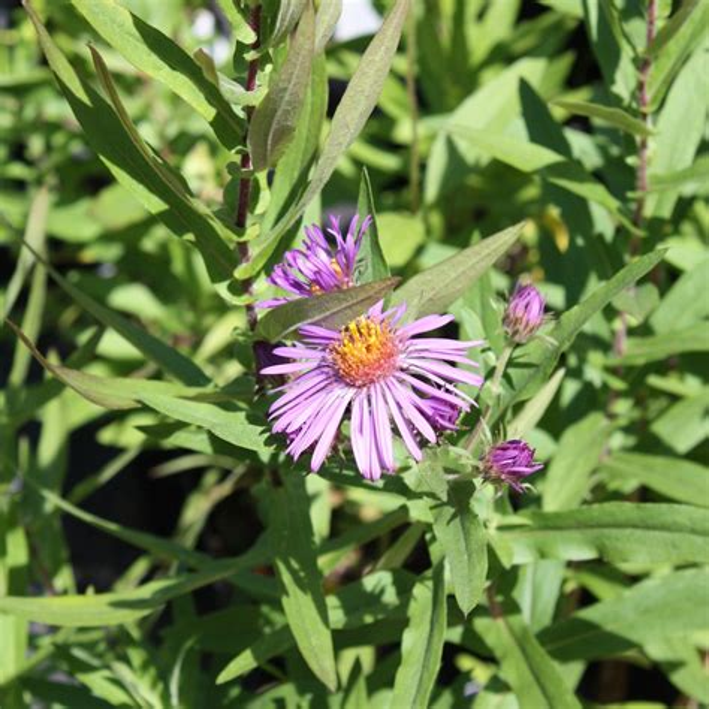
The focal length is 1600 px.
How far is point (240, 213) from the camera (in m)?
0.267
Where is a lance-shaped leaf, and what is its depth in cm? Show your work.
Pixel: (302, 579)
Endpoints: (284, 476), (331, 690)
Span in pixels = sqrt((331 - 284)^2 + (690 - 476)^2) = 219 px
True span: about 3.9 cm
Distance = focal length * true span / span in pixels = 1600 * 3.9 / 219 = 28.5 cm
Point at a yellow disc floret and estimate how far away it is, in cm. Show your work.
Pixel: (365, 352)
Endpoints: (343, 379), (388, 323)
Span in pixels = sqrt((388 - 343)^2 + (379 - 323)^2) = 72 px
True span: about 1.1 cm
Distance = focal length * true span / span in pixels = 1600 * 1.1 / 72 = 24.4 cm
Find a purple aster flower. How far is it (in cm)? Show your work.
Pixel: (370, 386)
Endpoints: (269, 415), (480, 343)
Span in pixels = sqrt((480 - 269)^2 + (415 - 343)^2) = 223 px
True span: about 3.5 cm
Distance = focal length * true span / span in pixels = 1600 * 3.5 / 223 = 25.1 cm
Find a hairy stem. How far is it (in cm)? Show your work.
Pixel: (247, 166)
Endpoints: (250, 328), (253, 8)
Span in pixels = sqrt((253 - 250)^2 + (328 - 8)^2) = 320 px
True span: about 5.3 cm
Distance = focal length * true span / span in pixels = 1600 * 5.3 / 320 = 26.5 cm
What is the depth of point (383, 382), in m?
0.250
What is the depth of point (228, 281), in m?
0.275
